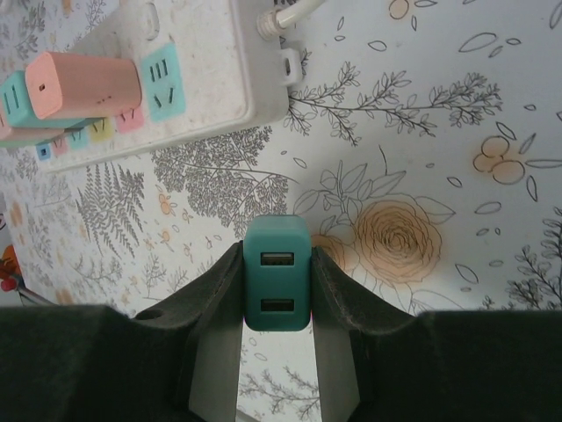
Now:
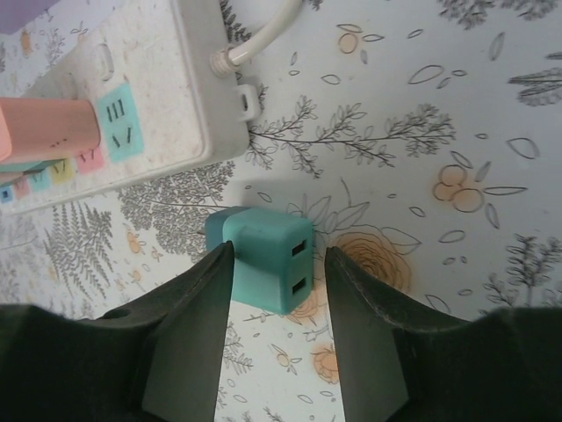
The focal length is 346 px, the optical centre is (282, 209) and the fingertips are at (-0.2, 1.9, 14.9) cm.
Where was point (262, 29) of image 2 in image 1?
out of view
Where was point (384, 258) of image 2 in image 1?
[416, 227]
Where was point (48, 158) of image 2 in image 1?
[91, 116]
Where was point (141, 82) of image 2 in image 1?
[187, 42]
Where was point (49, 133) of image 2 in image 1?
[95, 90]
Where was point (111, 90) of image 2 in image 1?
[155, 50]
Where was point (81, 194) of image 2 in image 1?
[118, 154]
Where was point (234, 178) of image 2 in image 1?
[270, 143]
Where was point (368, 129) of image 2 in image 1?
[411, 98]
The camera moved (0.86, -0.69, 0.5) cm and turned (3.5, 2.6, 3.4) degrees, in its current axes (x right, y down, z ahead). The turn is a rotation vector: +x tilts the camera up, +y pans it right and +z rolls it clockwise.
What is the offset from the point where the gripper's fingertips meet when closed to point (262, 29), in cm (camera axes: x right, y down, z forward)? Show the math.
Same point in image 1: out of view, so can't triangulate
Estimated depth ~ 13.9 cm
Right of the camera = (x - centre x) * depth / focal length = (262 - 282) * 13.9 / 346 = -0.8 cm
Down from the camera = (y - centre y) * depth / focal length = (29 - 209) * 13.9 / 346 = -7.2 cm
Offset = (right, down, depth) - fingertips = (-0.8, -7.2, 13.9) - (-0.2, 1.9, 14.9) = (-0.6, -9.1, -1.0) cm
If I closed now, would that point be between the fingertips? no
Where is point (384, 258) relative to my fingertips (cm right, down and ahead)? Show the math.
Same point in image 1: (416, 227)
Lens distortion: small
With the camera's turn undone = (416, 227) rotated by (-3.5, -2.6, -3.4) degrees = (400, 240)
Shift in y = 240 - 258 = -18 px
Pixels from centre = 240 - 209 = 31 px
Depth = (focal length * move down - pixels from centre * move ahead) / shift = (346 * (-0.69) - 31 * 0.5) / (-18) = (-238.74 - 15.5) / (-18) = -254.24 / (-18) = 14.1 cm
Right of the camera = (x - centre x) * depth / focal length = (384 - 282) * 14.1 / 346 = 4.2 cm
Down from the camera = (y - centre y) * depth / focal length = (258 - 209) * 14.1 / 346 = 2.0 cm
Offset = (right, down, depth) - fingertips = (4.2, 2.0, 14.1) - (-0.2, 1.9, 14.9) = (4.4, 0.1, -0.8) cm
If I closed now, would that point be between the fingertips? maybe
